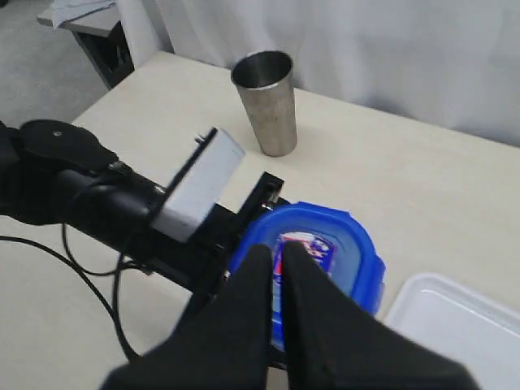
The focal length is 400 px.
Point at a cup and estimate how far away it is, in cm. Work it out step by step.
Pixel: (262, 75)
Endpoints: (260, 52), (267, 155)
Size in pixels = √((267 - 260)² + (155 - 52)²) = 103 px
Real size ≈ 16.1 cm
Depth = focal length · real size / size in pixels = 400 · 16.1 / 103 = 62.5 cm
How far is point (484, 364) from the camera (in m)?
0.414
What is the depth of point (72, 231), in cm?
63.9
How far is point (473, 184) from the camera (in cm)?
55.7
